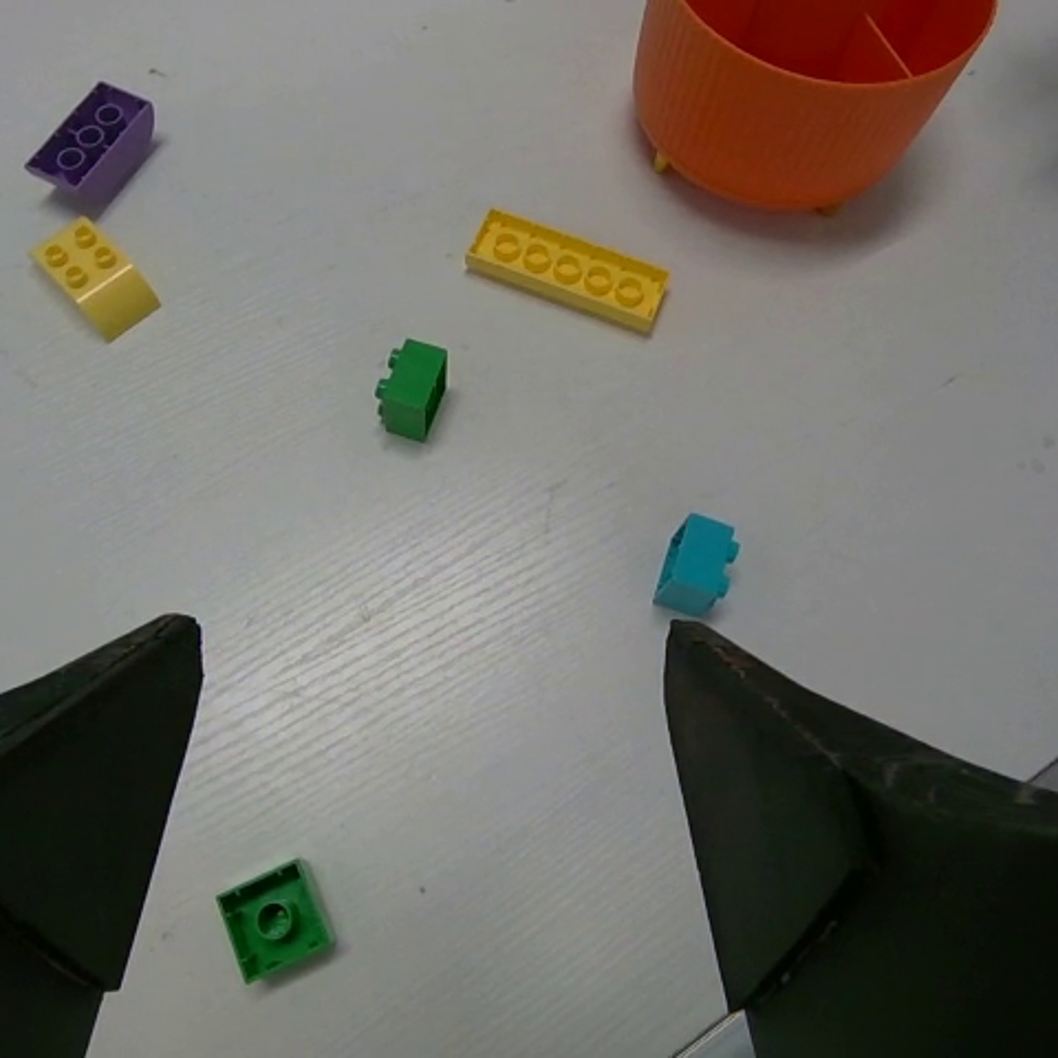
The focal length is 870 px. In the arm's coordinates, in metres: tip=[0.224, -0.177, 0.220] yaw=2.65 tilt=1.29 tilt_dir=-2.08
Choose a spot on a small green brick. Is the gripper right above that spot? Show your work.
Small green brick: at (272, 915)
Spot straight below the gripper: (419, 786)
Offset right in the image ≈ -0.051 m
Offset up in the image ≈ -0.048 m
Image right, in the arm's axes = (cos(yaw), sin(yaw)) = (cos(2.65), sin(2.65)) = (-0.882, 0.472)
Image up, in the arm's axes = (-sin(yaw), cos(yaw)) = (-0.472, -0.882)
Move = offset right × image right + offset up × image up = -0.051 × (-0.882, 0.472) + (-0.048) × (-0.472, -0.882) = (0.068, 0.018) m
Target = tip + move = (0.224, -0.177) + (0.068, 0.018) = (0.292, -0.159) m
Distance to move = √(0.068² + 0.018²) = 0.070 m
Lined up (within 0.02 m)? 0.070 ≥ 0.02, so no
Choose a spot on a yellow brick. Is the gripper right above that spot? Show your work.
Yellow brick: at (527, 254)
Spot straight below the gripper: (419, 786)
Offset right in the image ≈ 0.047 m
Offset up in the image ≈ 0.252 m
Image right, in the arm's axes = (cos(yaw), sin(yaw)) = (cos(2.65), sin(2.65)) = (-0.882, 0.472)
Image up, in the arm's axes = (-sin(yaw), cos(yaw)) = (-0.472, -0.882)
Move = offset right × image right + offset up × image up = 0.047 × (-0.882, 0.472) + 0.252 × (-0.472, -0.882) = (-0.160, -0.200) m
Target = tip + move = (0.224, -0.177) + (-0.160, -0.200) = (0.064, -0.377) m
Distance to move = √((-0.160)² + (-0.200)²) = 0.256 m
Lined up (within 0.02 m)? 0.256 ≥ 0.02, so no
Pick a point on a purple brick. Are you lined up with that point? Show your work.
Purple brick: at (91, 155)
Spot straight below the gripper: (419, 786)
Offset right in the image ≈ -0.171 m
Offset up in the image ≈ 0.296 m
Image right, in the arm's axes = (cos(yaw), sin(yaw)) = (cos(2.65), sin(2.65)) = (-0.882, 0.472)
Image up, in the arm's axes = (-sin(yaw), cos(yaw)) = (-0.472, -0.882)
Move = offset right × image right + offset up × image up = -0.171 × (-0.882, 0.472) + 0.296 × (-0.472, -0.882) = (0.011, -0.342) m
Target = tip + move = (0.224, -0.177) + (0.011, -0.342) = (0.235, -0.519) m
Distance to move = √(0.011² + (-0.342)²) = 0.342 m
Lined up (within 0.02 m)? 0.342 ≥ 0.02, so no
